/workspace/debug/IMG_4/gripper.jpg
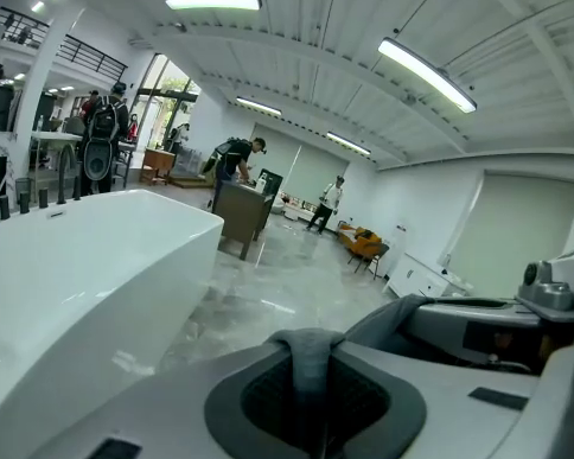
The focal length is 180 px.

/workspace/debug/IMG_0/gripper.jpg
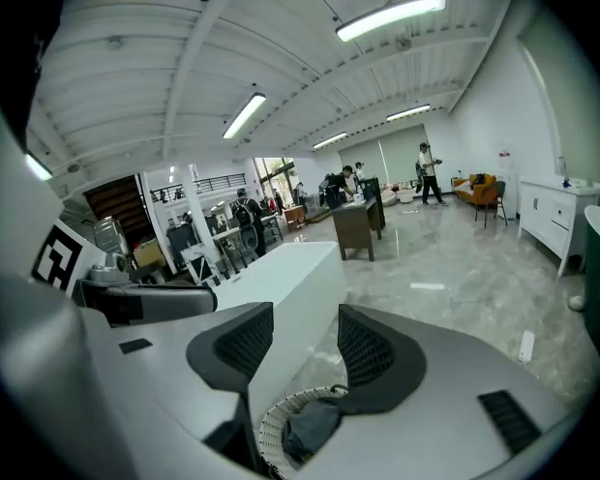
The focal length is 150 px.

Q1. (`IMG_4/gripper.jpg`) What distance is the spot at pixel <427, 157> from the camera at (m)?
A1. 3.01

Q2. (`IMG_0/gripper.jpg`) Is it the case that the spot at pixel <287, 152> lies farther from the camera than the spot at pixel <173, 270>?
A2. Yes.

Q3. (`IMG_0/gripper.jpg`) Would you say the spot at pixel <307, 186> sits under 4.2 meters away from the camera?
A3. No.

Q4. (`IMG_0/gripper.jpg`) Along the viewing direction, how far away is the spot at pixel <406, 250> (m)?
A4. 1.76

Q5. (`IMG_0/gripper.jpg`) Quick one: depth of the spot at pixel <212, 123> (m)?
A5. 2.07

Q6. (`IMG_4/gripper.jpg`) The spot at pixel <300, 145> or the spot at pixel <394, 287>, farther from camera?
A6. spot at pixel <300, 145>

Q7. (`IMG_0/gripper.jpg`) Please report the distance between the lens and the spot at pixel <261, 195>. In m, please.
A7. 4.97

